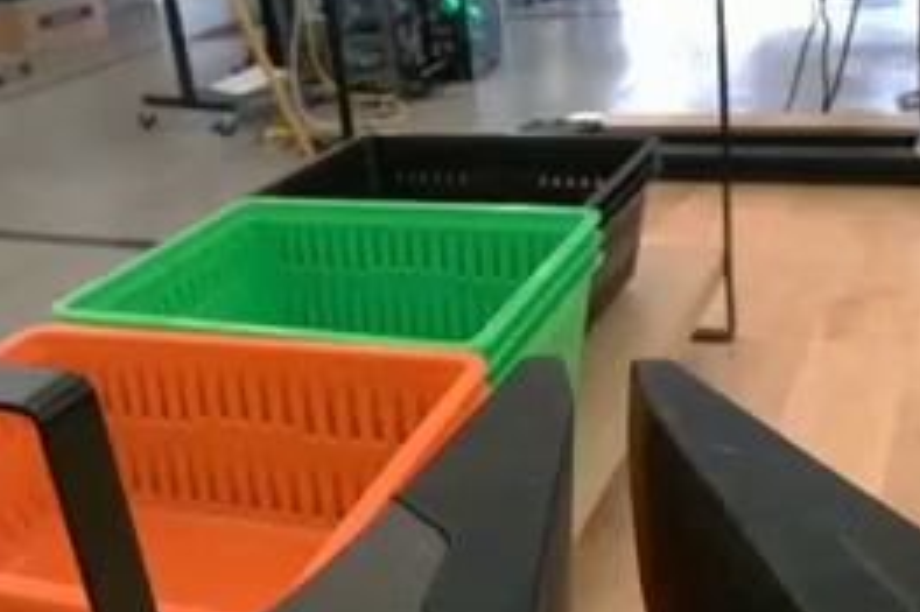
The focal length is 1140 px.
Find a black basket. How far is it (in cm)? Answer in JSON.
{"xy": [379, 169], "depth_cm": 56.8}
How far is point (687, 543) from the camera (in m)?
0.084
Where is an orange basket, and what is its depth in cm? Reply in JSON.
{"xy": [302, 463], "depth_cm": 34.0}
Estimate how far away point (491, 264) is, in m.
0.421
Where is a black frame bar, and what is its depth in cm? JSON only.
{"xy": [36, 393], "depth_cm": 16.0}
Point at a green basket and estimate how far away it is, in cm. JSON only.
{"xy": [404, 274], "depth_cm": 43.7}
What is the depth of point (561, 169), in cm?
52.9
